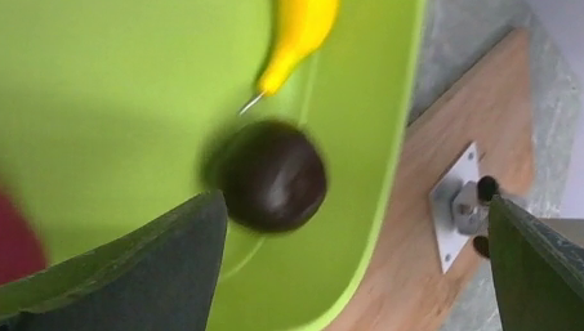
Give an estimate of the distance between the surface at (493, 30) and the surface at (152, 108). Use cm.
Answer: 42.9
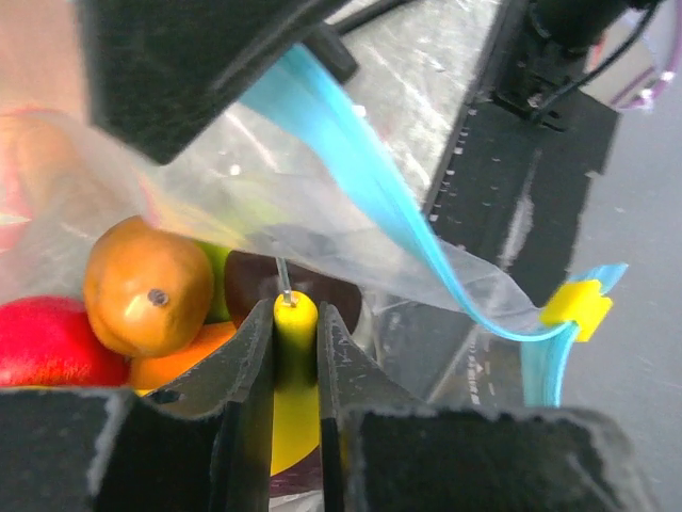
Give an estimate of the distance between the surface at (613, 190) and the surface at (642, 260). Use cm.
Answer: 6.1
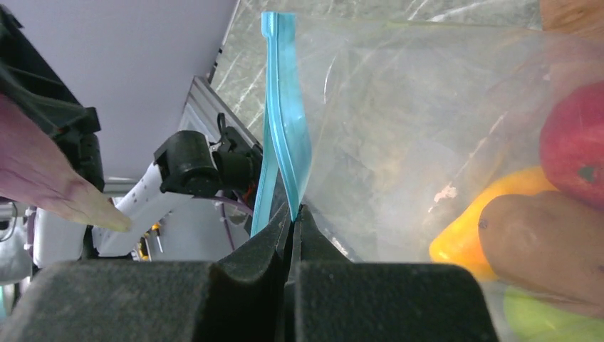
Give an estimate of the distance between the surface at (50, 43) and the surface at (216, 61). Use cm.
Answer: 28.3
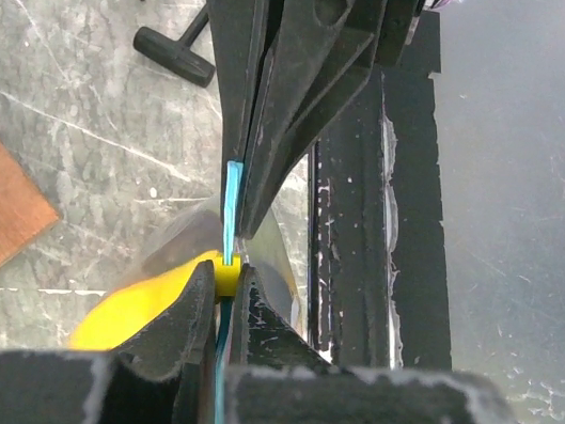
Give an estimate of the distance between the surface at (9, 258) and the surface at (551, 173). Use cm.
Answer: 49.2
